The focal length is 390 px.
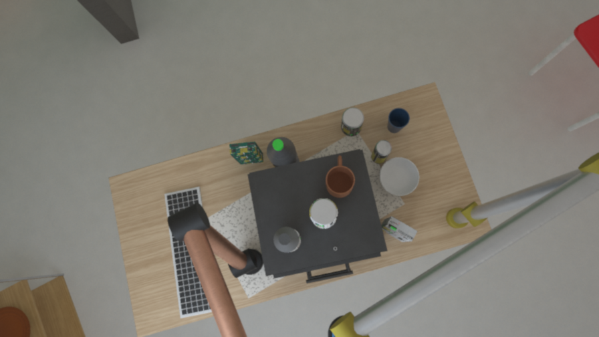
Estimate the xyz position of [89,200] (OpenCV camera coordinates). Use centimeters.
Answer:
(-122.9, 18.6, 231.5)

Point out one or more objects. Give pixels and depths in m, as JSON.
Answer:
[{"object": "box", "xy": [398, 229], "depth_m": 1.199}, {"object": "mug", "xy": [339, 180], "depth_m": 1.166}, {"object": "bottle", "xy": [281, 152], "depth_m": 1.147}, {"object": "cup", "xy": [398, 120], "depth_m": 1.416}]

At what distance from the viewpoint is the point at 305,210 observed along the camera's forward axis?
116.0cm

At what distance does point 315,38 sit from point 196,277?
164.4 centimetres

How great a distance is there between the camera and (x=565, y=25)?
7.617 ft

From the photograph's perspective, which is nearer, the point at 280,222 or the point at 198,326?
the point at 280,222

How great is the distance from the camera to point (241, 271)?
3.930 feet

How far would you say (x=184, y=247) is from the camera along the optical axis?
138.1cm

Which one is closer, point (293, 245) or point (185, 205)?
point (293, 245)

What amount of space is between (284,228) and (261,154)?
1.352 ft

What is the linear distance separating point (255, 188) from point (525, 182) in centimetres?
168.3

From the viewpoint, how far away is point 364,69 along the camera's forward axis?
235.5 cm

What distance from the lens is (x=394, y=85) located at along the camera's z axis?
2.323 metres

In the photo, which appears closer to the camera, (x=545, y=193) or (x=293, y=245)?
(x=545, y=193)

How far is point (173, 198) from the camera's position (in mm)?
1418

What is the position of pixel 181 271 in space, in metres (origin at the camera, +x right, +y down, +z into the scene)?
(-0.408, 0.357, 1.366)

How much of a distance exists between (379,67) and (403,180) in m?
1.168

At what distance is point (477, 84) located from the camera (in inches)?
90.11
